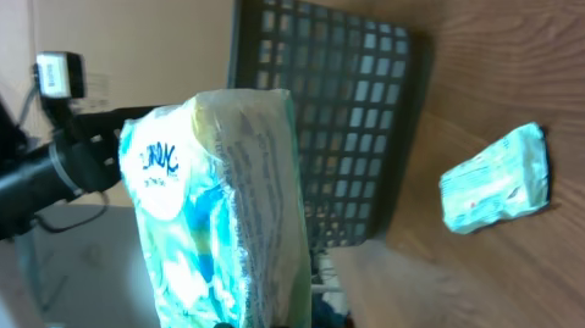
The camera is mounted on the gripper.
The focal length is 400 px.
What is the length of the teal packet @ <495, 185> at its widest or tallest, whichever is longer? Roughly is fine.
Answer:
4 inches, roughly.
The teal packet @ <495, 185>: how wide? Roughly is fine.
Answer:
About 3 inches, judging by the image.
